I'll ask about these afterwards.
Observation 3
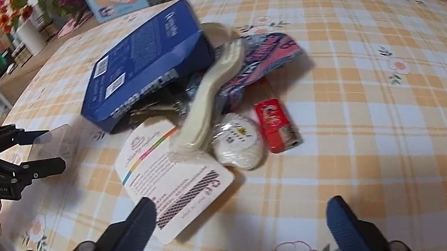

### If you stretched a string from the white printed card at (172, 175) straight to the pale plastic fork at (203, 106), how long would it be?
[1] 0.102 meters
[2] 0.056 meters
2

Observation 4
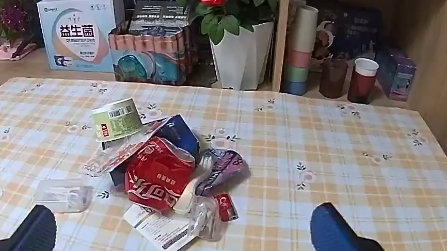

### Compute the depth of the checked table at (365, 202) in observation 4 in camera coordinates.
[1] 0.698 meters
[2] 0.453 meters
2

